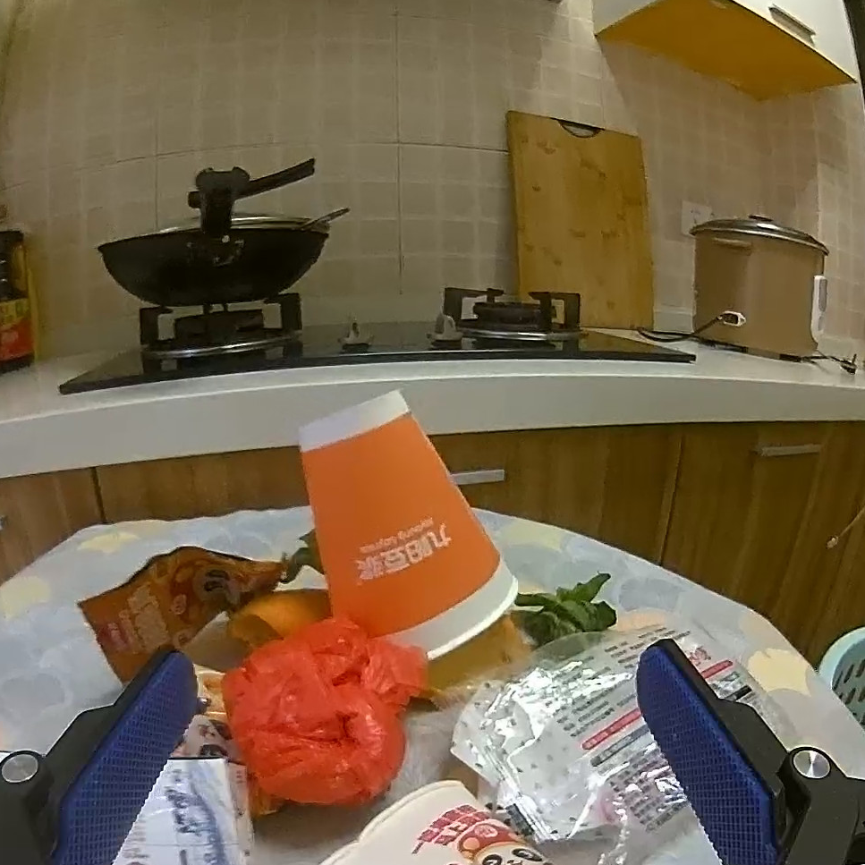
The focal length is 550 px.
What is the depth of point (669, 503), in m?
0.59
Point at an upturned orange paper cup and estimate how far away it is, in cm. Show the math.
Position in the image: (401, 532)
Endpoints: (316, 420), (457, 648)
Apparent span = √((457 − 316)² + (648 − 420)²) = 268 px
Physical span ≈ 12.1 cm
Distance = focal length × physical span / apparent span = 550 × 12.1 / 268 = 24.8 cm
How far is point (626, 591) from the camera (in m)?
0.35
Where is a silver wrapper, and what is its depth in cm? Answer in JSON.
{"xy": [589, 729], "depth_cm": 20.7}
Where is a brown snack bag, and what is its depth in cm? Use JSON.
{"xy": [168, 604], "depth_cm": 24.8}
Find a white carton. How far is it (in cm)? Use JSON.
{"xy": [186, 836], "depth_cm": 13.9}
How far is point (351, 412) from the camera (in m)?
0.23
